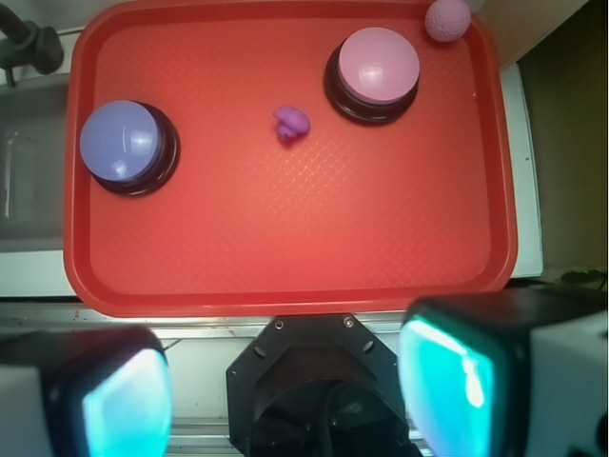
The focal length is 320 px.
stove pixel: Stove not visible
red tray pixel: column 284, row 248
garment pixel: No garment visible
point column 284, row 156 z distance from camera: 295mm
